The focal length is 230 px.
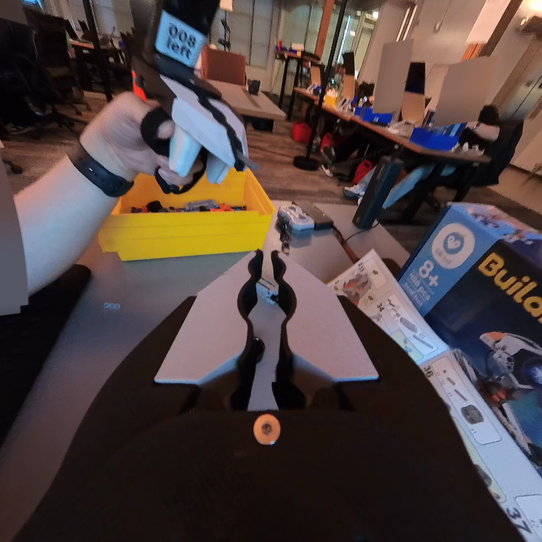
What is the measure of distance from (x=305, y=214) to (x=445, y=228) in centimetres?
39.3

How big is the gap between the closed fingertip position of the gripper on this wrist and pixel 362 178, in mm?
2909

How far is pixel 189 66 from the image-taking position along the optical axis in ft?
0.757

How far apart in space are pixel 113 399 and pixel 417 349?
10.86 inches

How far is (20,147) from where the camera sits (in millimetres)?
2244

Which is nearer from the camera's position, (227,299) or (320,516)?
(320,516)

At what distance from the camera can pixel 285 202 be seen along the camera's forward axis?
0.684 meters

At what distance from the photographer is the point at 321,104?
2764 mm

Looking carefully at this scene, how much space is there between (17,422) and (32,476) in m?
0.057

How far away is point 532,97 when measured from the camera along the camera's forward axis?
4.719m

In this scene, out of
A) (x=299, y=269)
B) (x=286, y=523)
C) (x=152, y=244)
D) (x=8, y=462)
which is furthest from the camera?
(x=152, y=244)

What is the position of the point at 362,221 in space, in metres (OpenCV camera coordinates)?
(0.248, -0.136, 0.619)

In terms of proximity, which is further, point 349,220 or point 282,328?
point 349,220

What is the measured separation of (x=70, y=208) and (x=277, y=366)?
0.315 metres

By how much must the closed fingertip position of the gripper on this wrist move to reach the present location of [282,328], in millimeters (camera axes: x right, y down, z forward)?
(6, 34, -73)

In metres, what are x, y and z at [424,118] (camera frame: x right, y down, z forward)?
(1.310, -1.298, 1.942)

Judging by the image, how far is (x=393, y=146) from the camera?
2.033m

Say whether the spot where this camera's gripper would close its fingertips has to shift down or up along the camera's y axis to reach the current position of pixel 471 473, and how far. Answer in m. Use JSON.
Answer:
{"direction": "down", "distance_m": 0.055}

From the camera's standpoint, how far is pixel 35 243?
259 mm

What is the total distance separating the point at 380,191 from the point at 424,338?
0.434 m

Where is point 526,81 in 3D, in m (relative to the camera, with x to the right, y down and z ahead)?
(4.982, -3.697, 4.442)

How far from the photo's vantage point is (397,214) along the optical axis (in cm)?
248.1

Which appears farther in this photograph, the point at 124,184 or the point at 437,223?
the point at 124,184

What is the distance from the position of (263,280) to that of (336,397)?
339mm

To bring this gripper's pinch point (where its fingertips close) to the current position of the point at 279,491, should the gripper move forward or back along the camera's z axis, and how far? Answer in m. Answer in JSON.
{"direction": "back", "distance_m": 0.111}

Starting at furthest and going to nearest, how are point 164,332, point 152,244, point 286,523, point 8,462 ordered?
1. point 152,244
2. point 8,462
3. point 164,332
4. point 286,523

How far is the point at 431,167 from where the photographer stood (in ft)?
6.790
